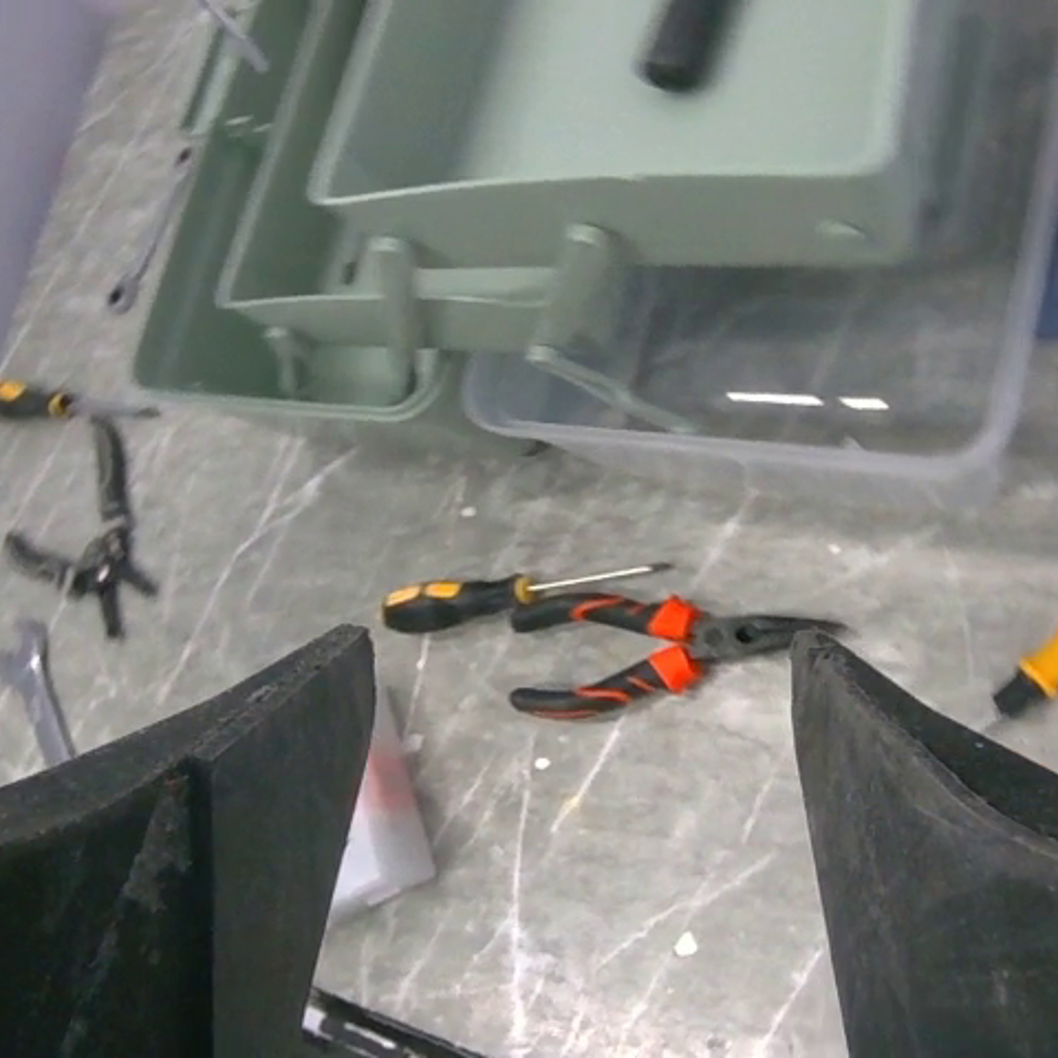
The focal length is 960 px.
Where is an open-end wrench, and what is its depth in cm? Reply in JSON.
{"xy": [23, 666], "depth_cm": 65.8}
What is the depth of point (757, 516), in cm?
44.4
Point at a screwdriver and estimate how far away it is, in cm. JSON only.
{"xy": [424, 607], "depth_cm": 48.9}
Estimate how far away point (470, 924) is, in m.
0.457
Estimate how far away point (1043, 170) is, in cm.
38.0
